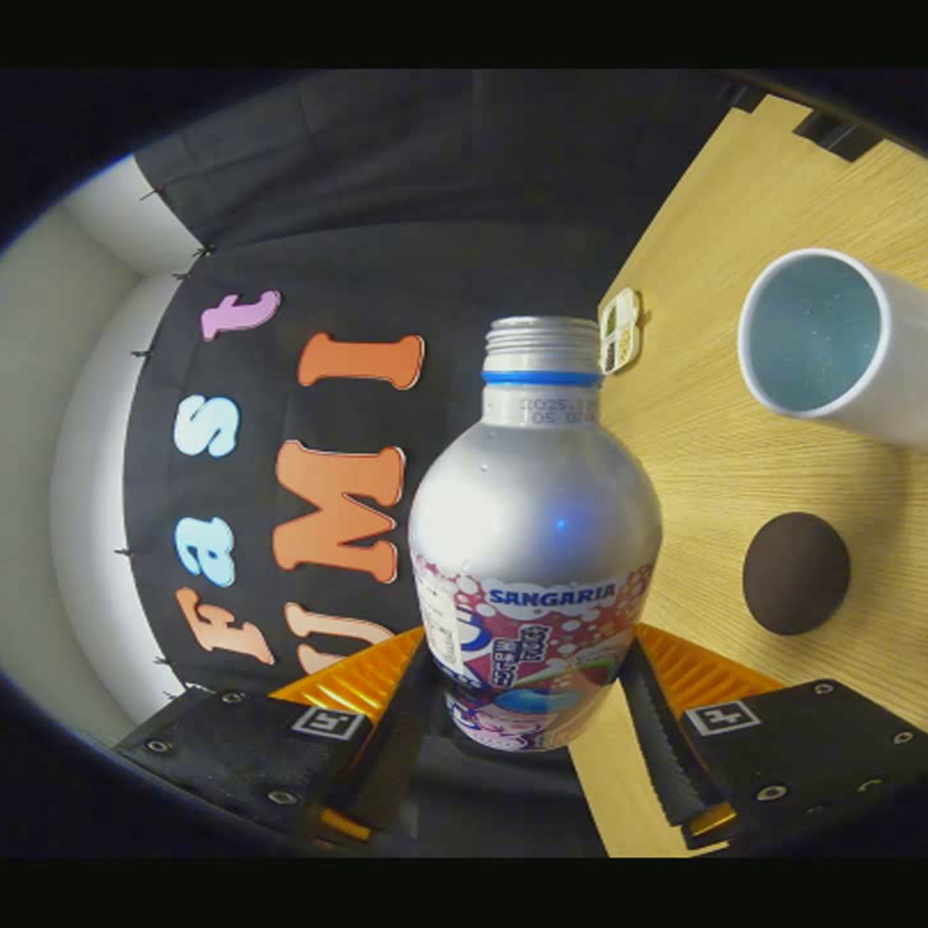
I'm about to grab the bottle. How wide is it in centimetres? About 5.7 centimetres
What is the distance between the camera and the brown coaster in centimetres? About 15.5 centimetres
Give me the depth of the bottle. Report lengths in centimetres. About 8.0 centimetres
